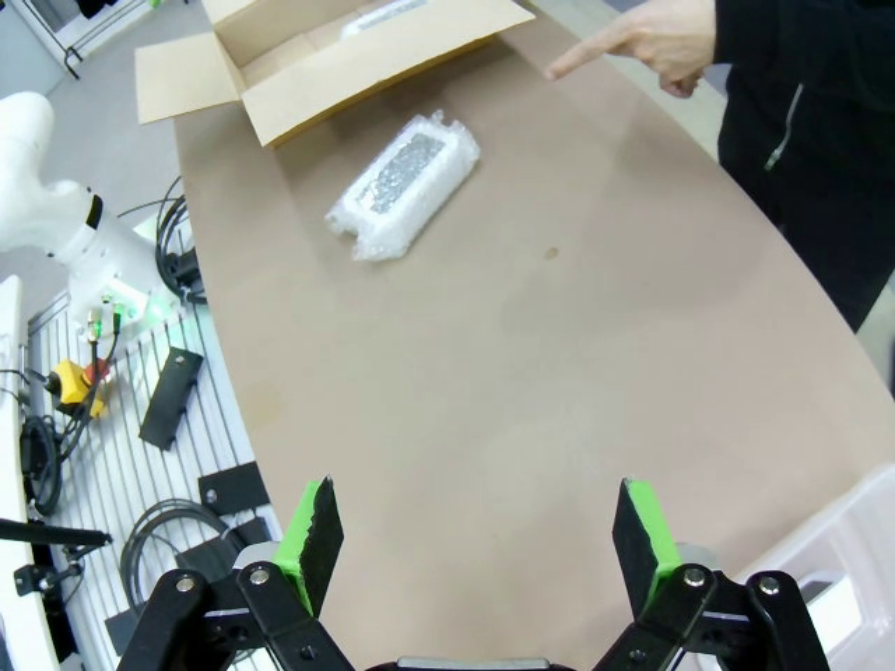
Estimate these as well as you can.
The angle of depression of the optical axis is 67 deg.
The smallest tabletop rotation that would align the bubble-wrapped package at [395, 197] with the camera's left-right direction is 52 deg.
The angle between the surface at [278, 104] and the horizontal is 1 deg.
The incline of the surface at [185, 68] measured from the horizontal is 23 deg.
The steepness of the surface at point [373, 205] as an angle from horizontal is 7 deg.
